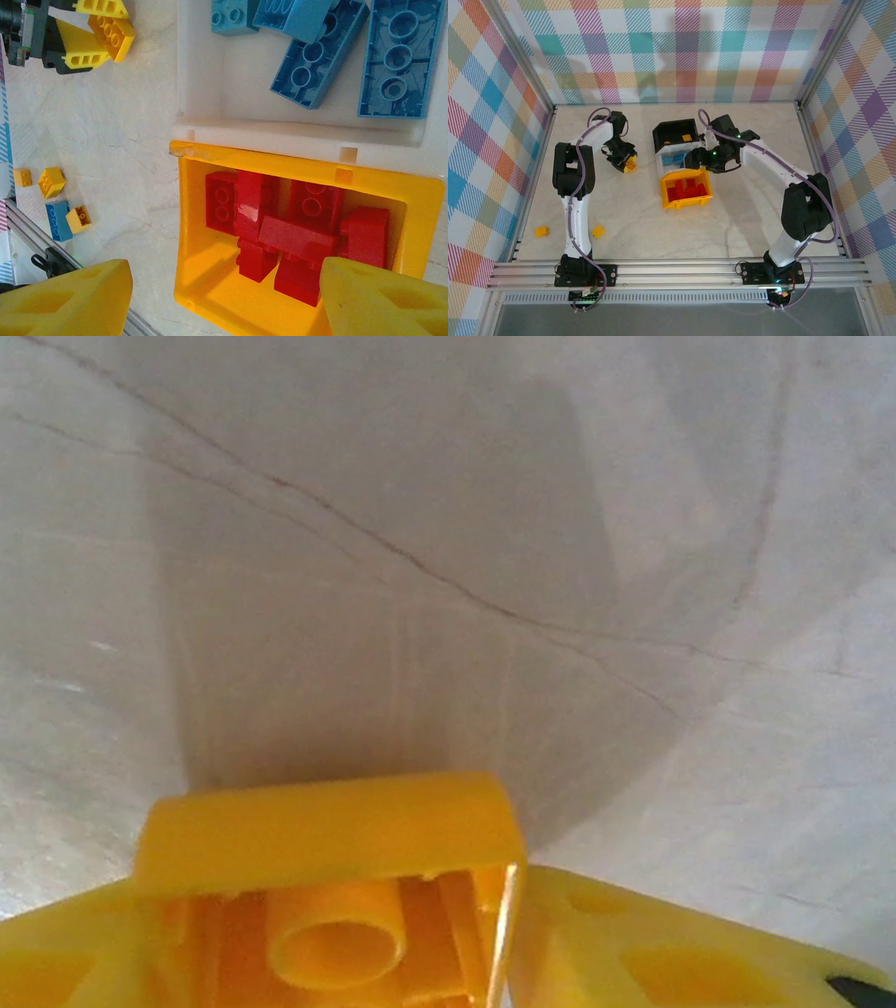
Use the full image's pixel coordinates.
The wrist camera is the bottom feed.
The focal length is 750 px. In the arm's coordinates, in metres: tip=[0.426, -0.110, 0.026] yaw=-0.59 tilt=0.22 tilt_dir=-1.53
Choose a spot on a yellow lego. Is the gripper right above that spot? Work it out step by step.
Yellow lego: pixel (333, 922)
Going straight down, the gripper lands at: (355, 903)
Error right in the picture ≈ -0.005 m
Error up in the picture ≈ 0.016 m (measured parallel to the ground, though from here the point appears below the landing spot)
Picture right, in the arm's axes = (cos(yaw), sin(yaw)) = (cos(-0.59), sin(-0.59)) = (0.831, -0.556)
Picture up, in the arm's axes = (-sin(yaw), cos(yaw)) = (0.556, 0.831)
Move = error right * picture right + error up * picture up = -0.005 * (0.831, -0.556) + 0.016 * (0.556, 0.831) = (0.005, 0.016) m
New position = tip + move = (0.426, -0.110) + (0.005, 0.016) = (0.431, -0.094) m
Distance to move = sqrt(0.005^2 + 0.016^2) = 0.017 m
Lined up (within 0.02 m)? 0.017 < 0.02, so yes
